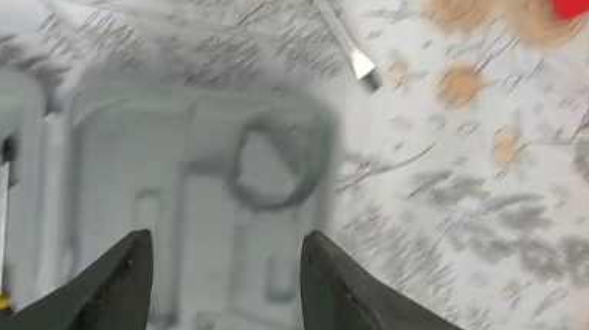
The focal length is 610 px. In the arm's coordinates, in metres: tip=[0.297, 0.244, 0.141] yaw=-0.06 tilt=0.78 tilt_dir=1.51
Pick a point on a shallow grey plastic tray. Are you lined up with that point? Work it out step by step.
Shallow grey plastic tray: pixel (223, 172)
Where the gripper would land if lowered vertically: (229, 185)
Offset right in the image ≈ -0.002 m
Offset up in the image ≈ 0.005 m
Image right, in the arm's axes = (cos(yaw), sin(yaw)) = (cos(-0.06), sin(-0.06)) = (0.998, -0.060)
Image up, in the arm's axes = (-sin(yaw), cos(yaw)) = (0.060, 0.998)
Move = offset right * image right + offset up * image up = -0.002 * (0.998, -0.060) + 0.005 * (0.060, 0.998) = (-0.002, 0.005) m
Goal = tip + move = (0.297, 0.244) + (-0.002, 0.005) = (0.295, 0.249) m
Distance to move = sqrt((-0.002)^2 + 0.005^2) = 0.005 m
Lined up (within 0.02 m)? 0.005 < 0.02, so yes
